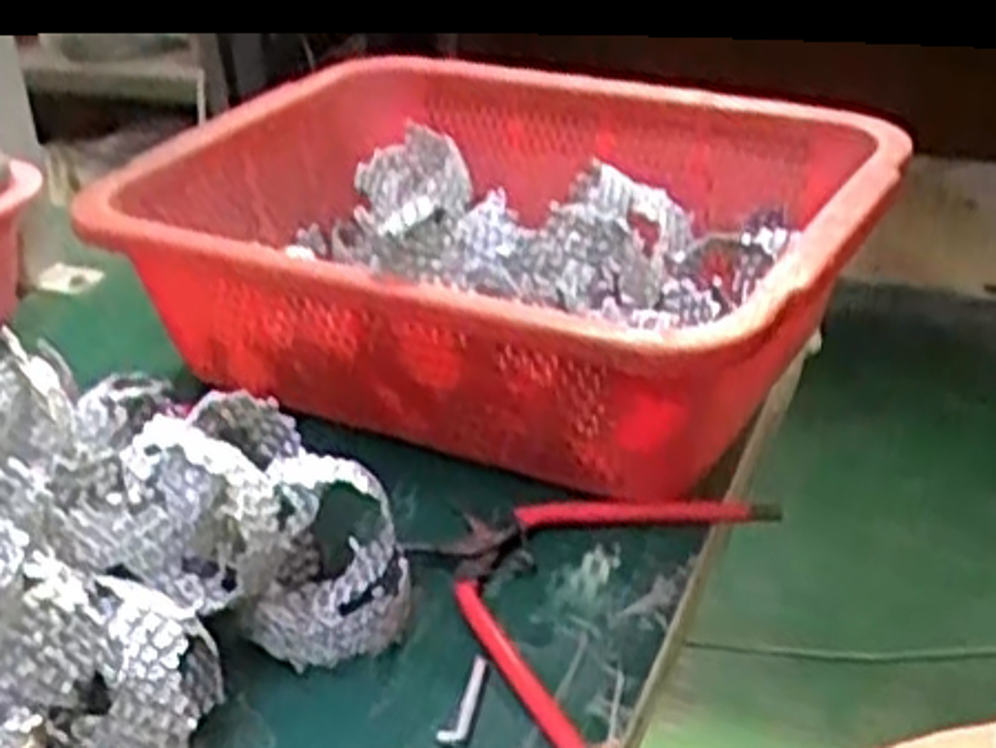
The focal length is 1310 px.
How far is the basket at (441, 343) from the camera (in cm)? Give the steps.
Edges: (71, 206), (826, 312)
True size ~ 36.6 cm
Size in the image = sqrt((826 - 71)**2 + (312 - 206)**2) = 762 px
Distance from the camera = focal length * true size / size in the image = 1310 * 36.6 / 762 = 62.9 cm
